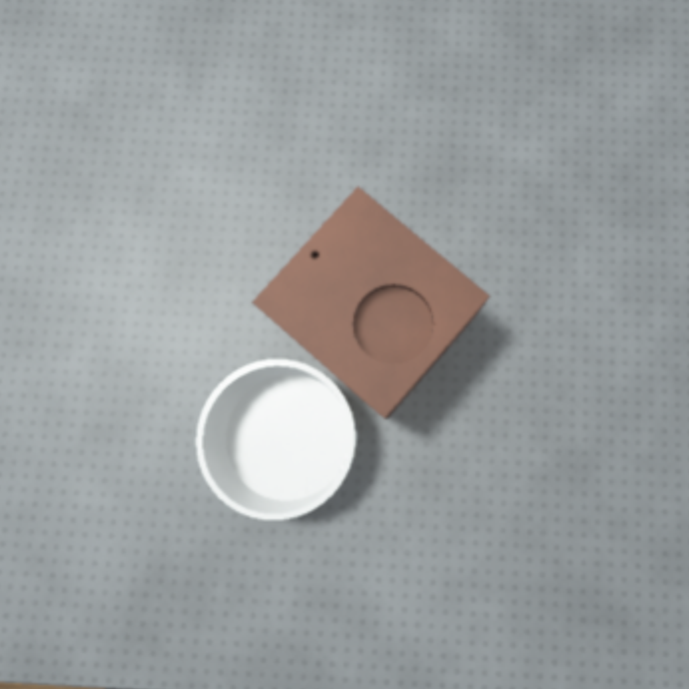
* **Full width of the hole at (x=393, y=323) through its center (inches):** 1.9
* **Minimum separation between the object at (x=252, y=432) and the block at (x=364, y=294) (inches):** 0.2
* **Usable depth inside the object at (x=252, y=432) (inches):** 1.6
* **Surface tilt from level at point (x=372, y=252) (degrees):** 0
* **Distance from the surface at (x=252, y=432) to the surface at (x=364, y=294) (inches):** 5.5
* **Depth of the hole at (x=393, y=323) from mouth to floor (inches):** 0.4
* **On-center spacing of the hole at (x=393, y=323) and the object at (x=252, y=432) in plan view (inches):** 4.1
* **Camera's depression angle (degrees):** 80
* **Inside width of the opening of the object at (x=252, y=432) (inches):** 3.8
